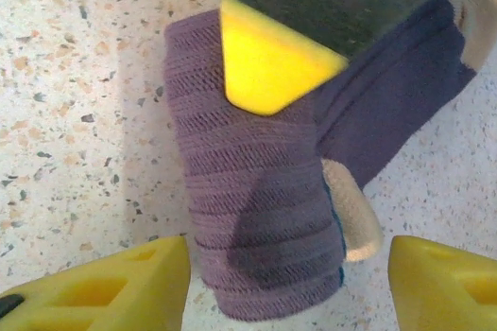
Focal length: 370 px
<question>If this photo were converted to a disparity image with closer points shown lighter, which would be darker, the sock located at (399, 82) or the ribbed purple knit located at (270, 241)?</question>
<answer>The sock</answer>
<question>Going left to right through the image, is the ribbed purple knit the first of the ribbed purple knit and the sock located at (399, 82) you would count?</question>
<answer>Yes</answer>
<question>With x counting up from the image's left edge, would assigning the sock located at (399, 82)'s x to the ribbed purple knit by mistake give an x that is too small or too large?</question>
<answer>Too large</answer>
<question>A robot reported the sock located at (399, 82) as the more distant object compared with the ribbed purple knit. Was that report accurate?</question>
<answer>Yes</answer>
